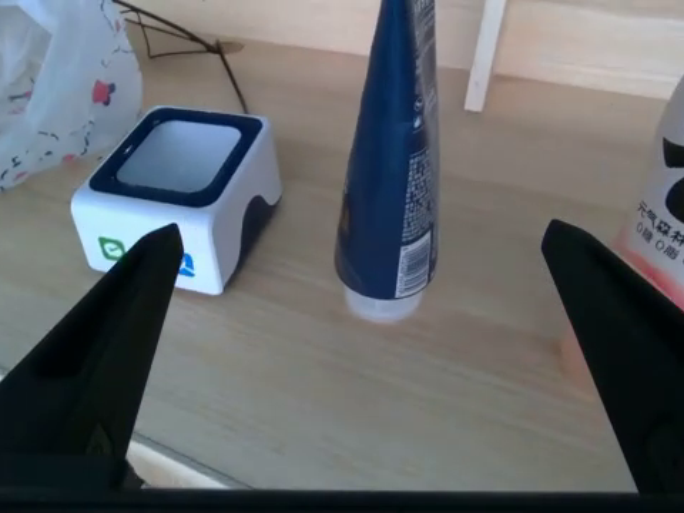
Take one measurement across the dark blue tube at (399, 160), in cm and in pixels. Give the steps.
True span: about 3.8 cm
Endpoints: (349, 159), (439, 161)
Span in pixels = sqrt((439 - 349)^2 + (161 - 159)^2) = 90 px
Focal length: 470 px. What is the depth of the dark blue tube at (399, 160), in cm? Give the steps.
Depth = focal length * true span / span in pixels = 470 * 3.8 / 90 = 19.8 cm
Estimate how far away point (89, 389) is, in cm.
7.4
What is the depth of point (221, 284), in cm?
27.7
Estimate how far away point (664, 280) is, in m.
0.179
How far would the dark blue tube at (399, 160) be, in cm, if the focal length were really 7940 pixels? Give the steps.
Depth = focal length * true span / span in pixels = 7940 * 3.8 / 90 = 335.2 cm
